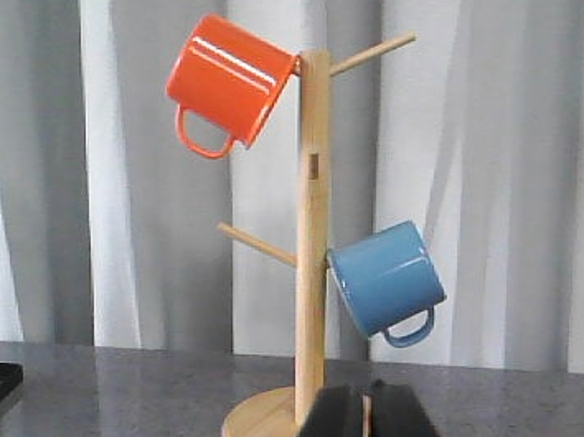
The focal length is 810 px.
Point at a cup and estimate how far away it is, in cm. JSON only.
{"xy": [385, 274], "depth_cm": 56.4}
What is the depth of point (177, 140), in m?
0.752
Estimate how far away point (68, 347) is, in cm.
78.2
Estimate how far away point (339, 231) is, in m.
0.750
